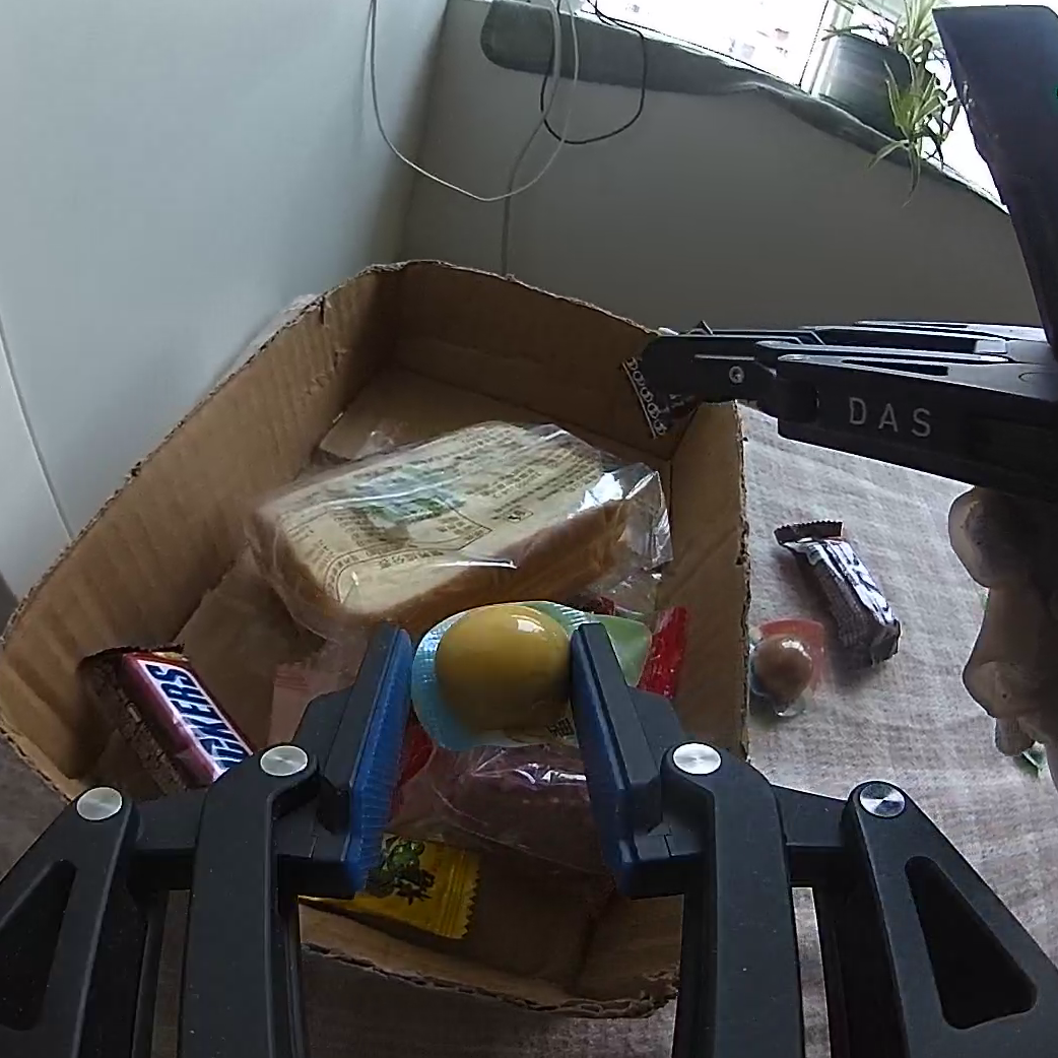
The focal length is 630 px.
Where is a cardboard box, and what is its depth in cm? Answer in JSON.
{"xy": [437, 344], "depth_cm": 30.7}
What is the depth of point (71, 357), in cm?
17.4
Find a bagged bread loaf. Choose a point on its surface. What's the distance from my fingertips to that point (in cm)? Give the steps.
Where the fingertips would meet: pixel (489, 644), depth ~ 13.1 cm
Bagged bread loaf: pixel (481, 514), depth ~ 17.8 cm
Forward = object depth - fingertip depth = 17.8 - 13.1 = 4.7 cm
Right of the fingertips ~ -0.2 cm
Down from the fingertips ~ -2.5 cm
Distance = sqrt(forward**2 + right**2 + down**2) = sqrt(4.7**2 + (-0.2)**2 + (-2.5)**2) = 5.3 cm
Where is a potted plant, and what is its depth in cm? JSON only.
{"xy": [916, 115], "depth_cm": 43.8}
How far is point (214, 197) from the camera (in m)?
0.245
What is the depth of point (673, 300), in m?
0.722
